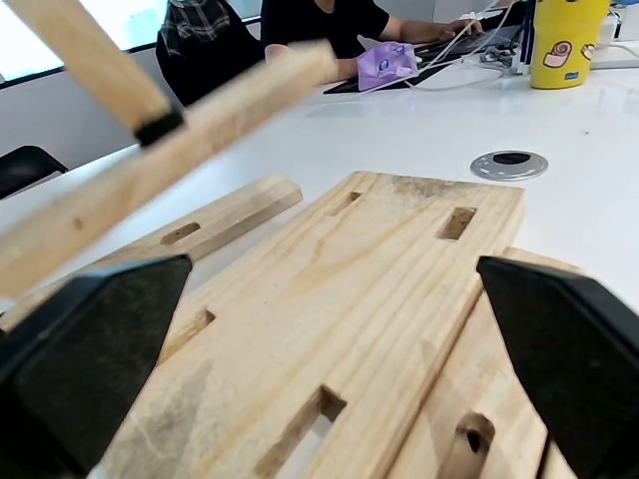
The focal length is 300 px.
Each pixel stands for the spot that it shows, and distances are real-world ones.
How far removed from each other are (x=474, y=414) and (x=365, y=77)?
0.69 metres

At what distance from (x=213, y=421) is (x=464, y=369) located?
95mm

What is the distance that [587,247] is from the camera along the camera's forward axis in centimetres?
17.5

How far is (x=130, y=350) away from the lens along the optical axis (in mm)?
67

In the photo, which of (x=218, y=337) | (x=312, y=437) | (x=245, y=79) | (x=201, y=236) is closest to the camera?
(x=312, y=437)

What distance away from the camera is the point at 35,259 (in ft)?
0.46

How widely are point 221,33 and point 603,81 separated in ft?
4.06

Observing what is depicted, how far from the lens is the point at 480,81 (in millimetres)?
524

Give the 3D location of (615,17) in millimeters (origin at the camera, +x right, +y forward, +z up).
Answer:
(419, 412, 341)

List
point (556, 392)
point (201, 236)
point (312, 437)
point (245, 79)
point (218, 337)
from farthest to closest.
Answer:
point (201, 236) > point (245, 79) > point (218, 337) > point (312, 437) > point (556, 392)

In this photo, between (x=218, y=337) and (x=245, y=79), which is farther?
(x=245, y=79)

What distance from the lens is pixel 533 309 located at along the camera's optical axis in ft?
0.22

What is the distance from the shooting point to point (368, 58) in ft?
2.08

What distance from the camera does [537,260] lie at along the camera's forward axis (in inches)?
5.22

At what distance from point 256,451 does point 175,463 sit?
0.03 m

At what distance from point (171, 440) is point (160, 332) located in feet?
0.20

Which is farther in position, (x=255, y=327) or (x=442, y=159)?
(x=442, y=159)

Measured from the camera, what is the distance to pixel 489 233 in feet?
0.55

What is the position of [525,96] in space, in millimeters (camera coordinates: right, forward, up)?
(278, 415, 218)

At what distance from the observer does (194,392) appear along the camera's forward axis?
12.5 cm

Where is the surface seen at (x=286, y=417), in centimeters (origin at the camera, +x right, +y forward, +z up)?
(-1.3, 10.9, -5.8)

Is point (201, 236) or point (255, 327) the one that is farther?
point (201, 236)

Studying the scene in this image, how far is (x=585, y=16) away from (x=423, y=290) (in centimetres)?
46.4
